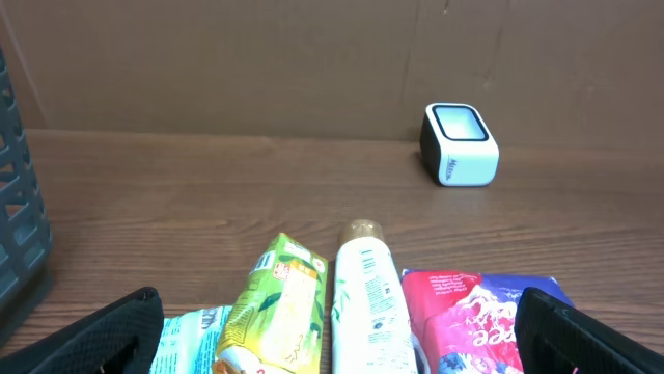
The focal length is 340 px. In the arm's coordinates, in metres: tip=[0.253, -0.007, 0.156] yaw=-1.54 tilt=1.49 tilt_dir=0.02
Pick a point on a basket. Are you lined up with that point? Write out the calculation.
Basket: at (21, 209)
Spot straight below the gripper: below the image
Error right in the image ≈ -0.224 m
Error up in the image ≈ 0.139 m
Image right, in the arm's axes = (cos(yaw), sin(yaw)) = (cos(-1.54), sin(-1.54)) = (0.031, -1.000)
Image up, in the arm's axes = (-sin(yaw), cos(yaw)) = (1.000, 0.031)
Move = error right × image right + error up × image up = -0.224 × (0.031, -1.000) + 0.139 × (1.000, 0.031) = (0.132, 0.228) m
New position = tip + move = (0.253, -0.007) + (0.132, 0.228) = (0.385, 0.221) m
Distance to move = √(0.132² + 0.228²) = 0.263 m
Lined up (within 0.02 m)? 0.263 ≥ 0.02, so no
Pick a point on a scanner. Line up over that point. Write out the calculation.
Scanner: at (459, 143)
Spot straight below the gripper: below the image
Error right in the image ≈ 0.189 m
Error up in the image ≈ 0.379 m
Image right, in the arm's axes = (cos(yaw), sin(yaw)) = (cos(-1.54), sin(-1.54)) = (0.031, -1.000)
Image up, in the arm's axes = (-sin(yaw), cos(yaw)) = (1.000, 0.031)
Move = error right × image right + error up × image up = 0.189 × (0.031, -1.000) + 0.379 × (1.000, 0.031) = (0.385, -0.177) m
New position = tip + move = (0.253, -0.007) + (0.385, -0.177) = (0.638, -0.184) m
Distance to move = √(0.385² + (-0.177)²) = 0.424 m
Lined up already (within 0.02 m)? 0.424 ≥ 0.02, so no
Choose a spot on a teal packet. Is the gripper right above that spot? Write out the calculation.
Teal packet: at (188, 338)
Spot straight below the gripper: below the image
Error right in the image ≈ -0.091 m
Error up in the image ≈ 0.085 m
Image right, in the arm's axes = (cos(yaw), sin(yaw)) = (cos(-1.54), sin(-1.54)) = (0.031, -1.000)
Image up, in the arm's axes = (-sin(yaw), cos(yaw)) = (1.000, 0.031)
Move = error right × image right + error up × image up = -0.091 × (0.031, -1.000) + 0.085 × (1.000, 0.031) = (0.082, 0.094) m
New position = tip + move = (0.253, -0.007) + (0.082, 0.094) = (0.335, 0.087) m
Distance to move = √(0.082² + 0.094²) = 0.125 m
Lined up (within 0.02 m)? 0.125 ≥ 0.02, so no
